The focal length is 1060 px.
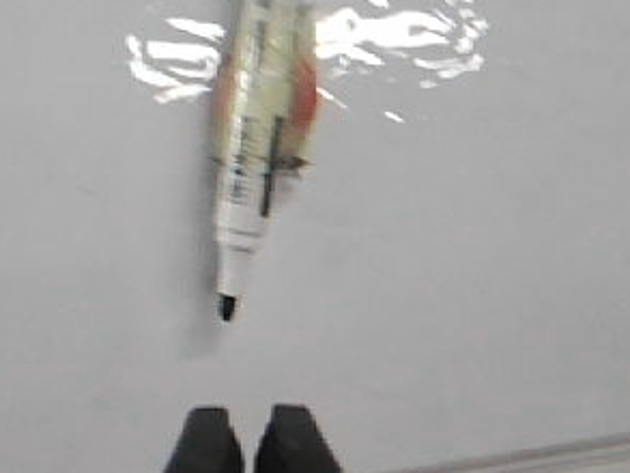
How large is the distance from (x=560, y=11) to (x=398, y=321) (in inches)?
4.14

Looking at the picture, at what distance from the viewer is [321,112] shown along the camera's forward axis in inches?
12.21

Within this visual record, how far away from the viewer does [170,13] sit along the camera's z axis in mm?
297

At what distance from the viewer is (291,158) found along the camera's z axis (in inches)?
11.69

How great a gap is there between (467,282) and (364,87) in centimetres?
6.7

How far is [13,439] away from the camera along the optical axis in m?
0.30

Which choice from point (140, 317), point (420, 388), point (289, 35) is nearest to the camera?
point (289, 35)

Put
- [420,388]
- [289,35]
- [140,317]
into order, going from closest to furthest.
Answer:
[289,35] < [140,317] < [420,388]

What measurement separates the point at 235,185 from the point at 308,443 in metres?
0.18

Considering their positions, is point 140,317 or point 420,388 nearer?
point 140,317

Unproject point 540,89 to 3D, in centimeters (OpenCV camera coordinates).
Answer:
(6.8, -4.5, 32.4)

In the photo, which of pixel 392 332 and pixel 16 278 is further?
pixel 392 332

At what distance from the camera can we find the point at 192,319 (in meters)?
0.31

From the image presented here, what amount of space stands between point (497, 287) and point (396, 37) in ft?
0.27

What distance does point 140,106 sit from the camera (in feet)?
0.98

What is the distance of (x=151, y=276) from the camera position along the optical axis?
30.4cm

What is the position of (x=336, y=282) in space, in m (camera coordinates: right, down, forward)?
(0.006, 0.014, 0.317)

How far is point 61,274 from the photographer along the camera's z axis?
29.8 centimetres

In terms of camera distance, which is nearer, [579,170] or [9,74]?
[9,74]

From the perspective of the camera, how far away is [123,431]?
1.009 ft

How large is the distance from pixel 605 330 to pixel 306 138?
113 mm

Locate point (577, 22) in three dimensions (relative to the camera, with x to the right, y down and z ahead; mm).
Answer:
(79, -65, 324)

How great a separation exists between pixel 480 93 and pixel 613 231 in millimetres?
60
